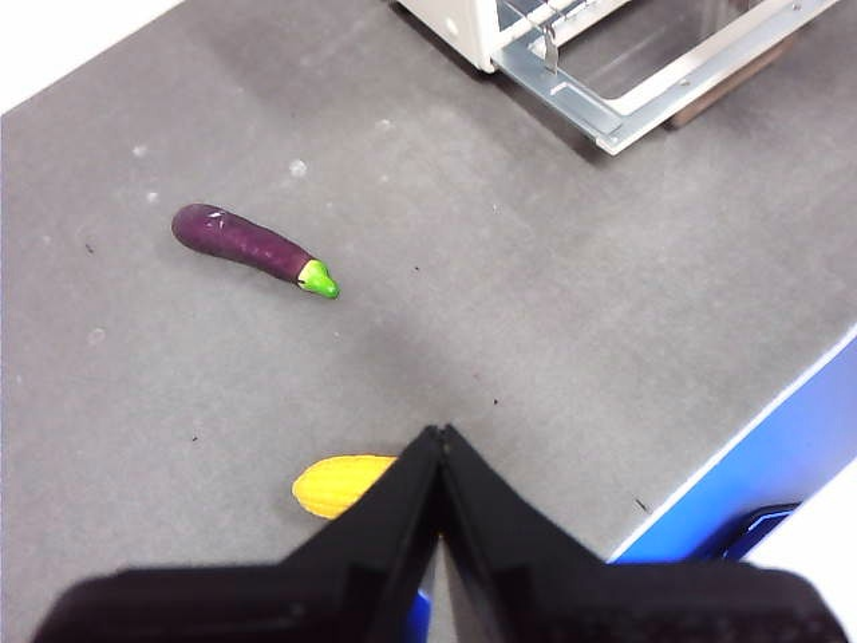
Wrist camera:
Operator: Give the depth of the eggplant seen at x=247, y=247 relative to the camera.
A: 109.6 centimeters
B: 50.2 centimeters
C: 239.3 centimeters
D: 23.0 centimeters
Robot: B
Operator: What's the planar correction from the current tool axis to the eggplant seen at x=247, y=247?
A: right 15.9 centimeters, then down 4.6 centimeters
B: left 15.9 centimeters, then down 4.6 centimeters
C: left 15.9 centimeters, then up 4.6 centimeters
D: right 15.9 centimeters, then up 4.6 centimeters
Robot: B
